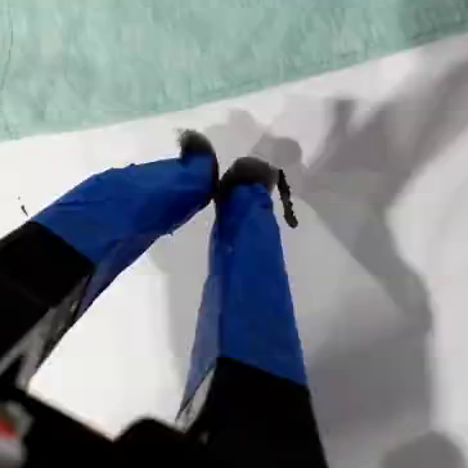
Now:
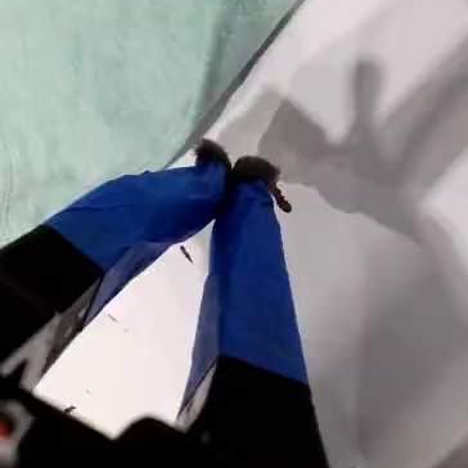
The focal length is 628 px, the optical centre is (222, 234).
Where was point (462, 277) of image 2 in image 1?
[433, 347]
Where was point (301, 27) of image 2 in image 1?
[378, 70]
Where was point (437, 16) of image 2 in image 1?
out of view
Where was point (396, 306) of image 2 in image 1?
[363, 349]
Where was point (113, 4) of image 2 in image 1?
out of view
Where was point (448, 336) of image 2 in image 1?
[399, 389]
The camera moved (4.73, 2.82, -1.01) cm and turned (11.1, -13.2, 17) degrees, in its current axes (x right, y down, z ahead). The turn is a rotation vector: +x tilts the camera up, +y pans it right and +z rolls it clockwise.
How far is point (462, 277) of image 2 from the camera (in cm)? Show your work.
Same point in image 1: (433, 347)
Lens distortion: small
With the camera's turn undone = (433, 347) rotated by (-11.1, 13.2, -17) degrees = (675, 396)
Shift in x = 675 - 462 = 213 px
Pixels from centre = 675 - 222 = 453 px
Depth = (focal length * move right - pixels from centre * move ahead) / shift = (628 * 4.73 - 453 * (-1.01)) / 213 = (2970.44 - (-457.53)) / 213 = 3427.97 / 213 = 16.1 cm
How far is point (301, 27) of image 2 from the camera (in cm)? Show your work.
Same point in image 1: (378, 70)
Lens distortion: small
With the camera's turn undone = (378, 70) rotated by (-11.1, 13.2, -17) degrees = (491, 125)
Shift in x = 491 - 301 = 190 px
Pixels from centre = 491 - 222 = 269 px
Depth = (focal length * move right - pixels from centre * move ahead) / shift = (628 * 4.73 - 269 * (-1.01)) / 190 = (2970.44 - (-271.69)) / 190 = 3242.13 / 190 = 17.1 cm
